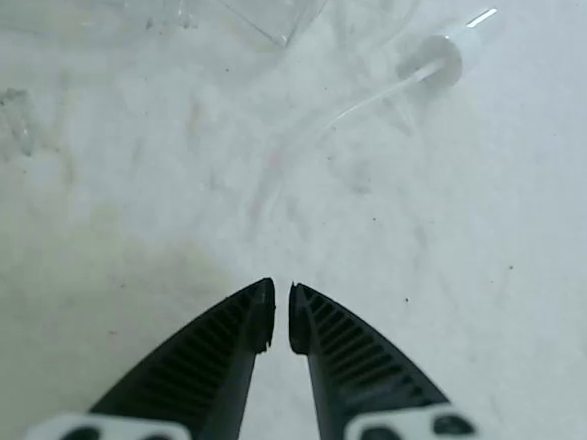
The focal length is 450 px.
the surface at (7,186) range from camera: 14.8 cm
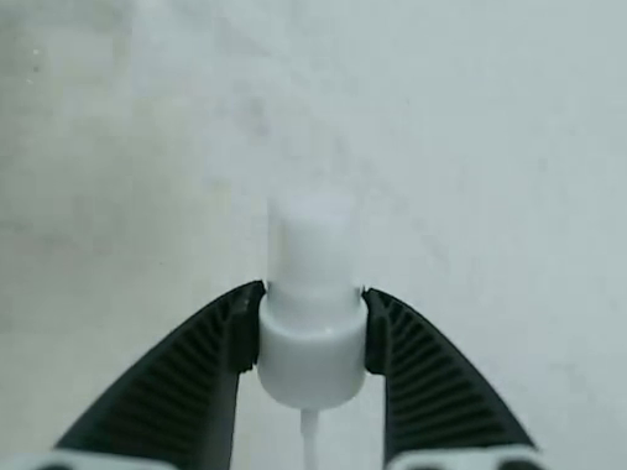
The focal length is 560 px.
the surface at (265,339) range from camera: 12.1 cm
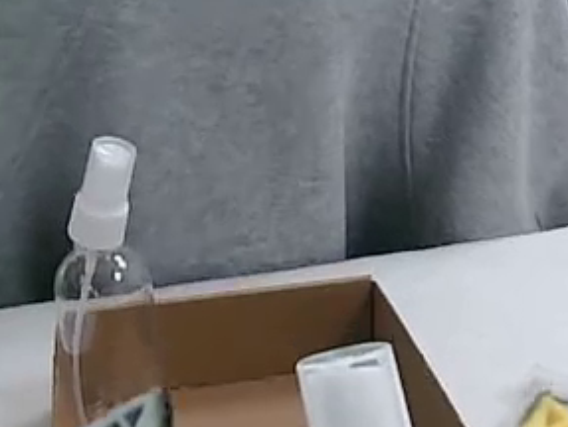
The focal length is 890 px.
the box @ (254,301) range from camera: 42.7 cm
